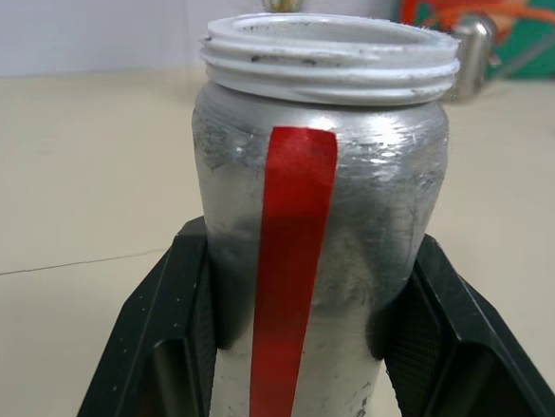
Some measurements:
Prompt: What's the distance to the spot at (x=292, y=412) from the camera position (m)?
Response: Around 0.079 meters

Prompt: Tell me how far it is between the jar at (x=319, y=230) and the spot at (x=292, y=412). Use m.
Response: Around 0.045 meters

Prompt: the depth at the spot at (x=262, y=400) (m)?
Response: Around 0.079 meters

Prompt: What distance separates the jar at (x=319, y=230) from the camera (m)?
Response: Around 0.058 meters

Prompt: What distance is the spot at (x=142, y=307) from the camera at (m)?
Response: Around 0.062 meters

Prompt: From the camera's point of view, is the spot at (x=384, y=344) more than 0.19 meters away? Return a boolean.
Response: False

Prompt: What distance separates the spot at (x=397, y=274) from the camera (m)?
Response: Around 0.066 meters

Prompt: Looking at this photo, what's the depth of the spot at (x=228, y=333) (m)?
Response: Around 0.075 meters

